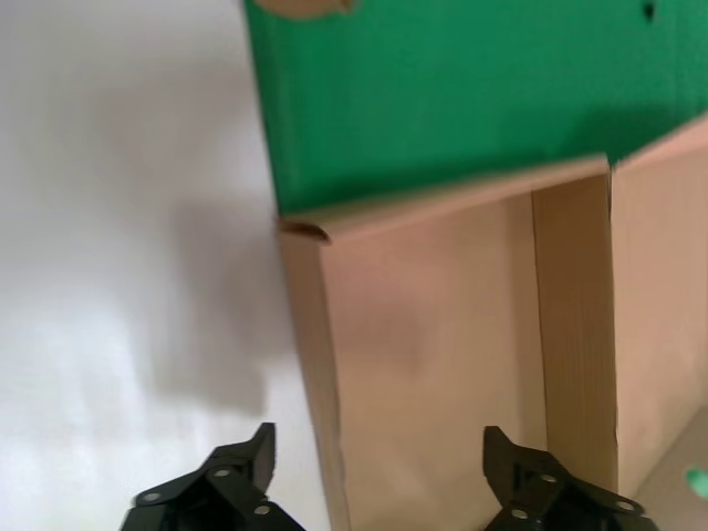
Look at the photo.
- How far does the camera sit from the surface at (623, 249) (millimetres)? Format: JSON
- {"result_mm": 255}
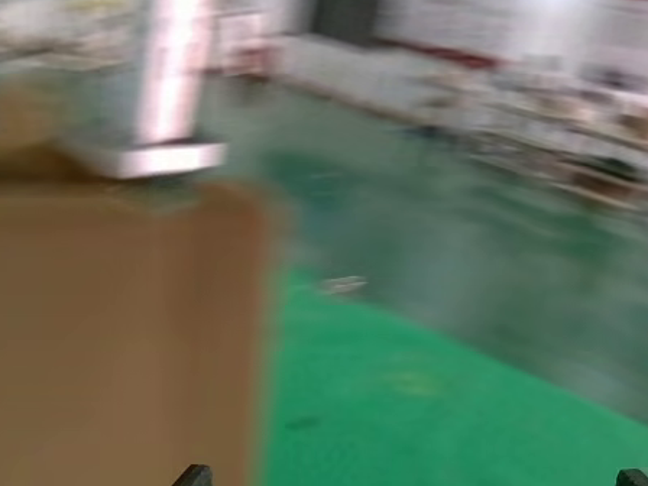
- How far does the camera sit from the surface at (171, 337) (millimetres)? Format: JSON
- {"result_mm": 319}
